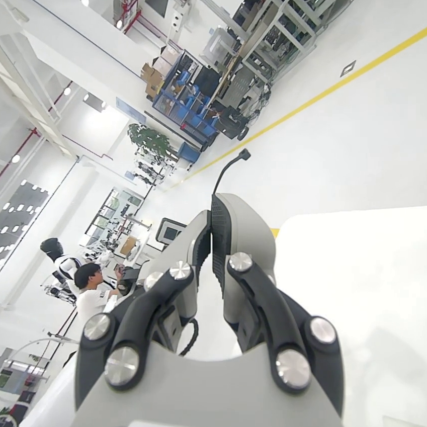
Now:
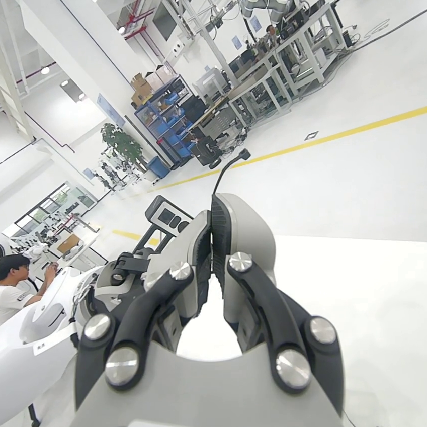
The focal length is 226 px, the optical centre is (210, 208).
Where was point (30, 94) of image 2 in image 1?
[62, 117]
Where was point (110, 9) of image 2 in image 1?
[103, 7]
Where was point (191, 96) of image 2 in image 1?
[202, 68]
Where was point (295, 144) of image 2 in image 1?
[329, 85]
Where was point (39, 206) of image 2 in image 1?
[99, 214]
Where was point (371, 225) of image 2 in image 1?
out of view
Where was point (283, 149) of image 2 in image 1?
[316, 95]
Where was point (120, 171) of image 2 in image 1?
[156, 166]
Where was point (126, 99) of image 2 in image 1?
[141, 94]
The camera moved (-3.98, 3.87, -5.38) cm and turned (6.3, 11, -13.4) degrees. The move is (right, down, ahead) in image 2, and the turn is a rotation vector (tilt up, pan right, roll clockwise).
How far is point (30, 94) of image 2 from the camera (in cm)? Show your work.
Same point in image 1: (62, 117)
Lens distortion: small
With the camera's turn undone = (62, 117) rotated by (-6.3, -11, 13.4) degrees = (27, 94)
Shift in x = 27 - 30 = -3 px, too small to triangulate
Depth by eye: about 607.4 cm
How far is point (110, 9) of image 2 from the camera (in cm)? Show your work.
Same point in image 1: (103, 7)
Lens distortion: small
With the camera's turn undone = (103, 7) rotated by (-6.3, -11, 13.4) degrees = (107, 9)
Shift in x = 107 - 110 = -3 px, too small to triangulate
Depth by eye: about 536.1 cm
